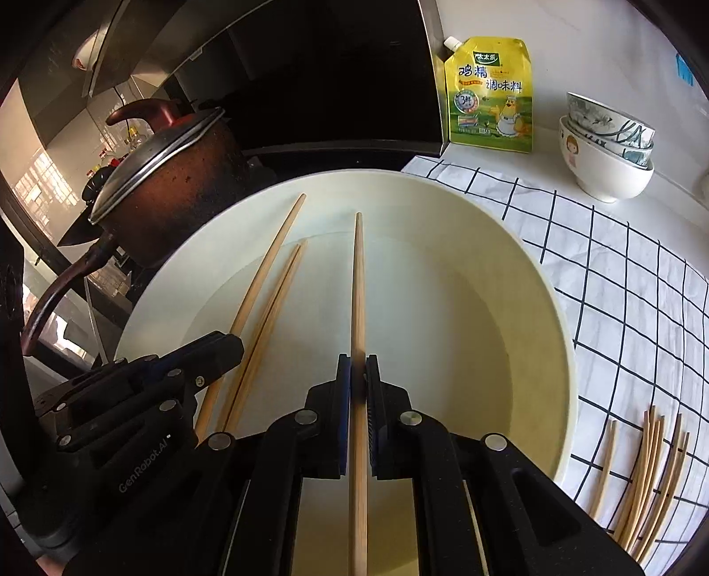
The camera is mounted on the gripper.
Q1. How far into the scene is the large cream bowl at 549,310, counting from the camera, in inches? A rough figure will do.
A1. 4

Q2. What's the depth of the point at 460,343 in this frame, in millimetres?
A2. 155

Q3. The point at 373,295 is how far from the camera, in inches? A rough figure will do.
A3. 7

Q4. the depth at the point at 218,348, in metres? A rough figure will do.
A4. 0.12

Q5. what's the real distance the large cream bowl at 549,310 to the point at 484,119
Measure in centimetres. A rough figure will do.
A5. 33

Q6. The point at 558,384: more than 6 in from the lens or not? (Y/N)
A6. N

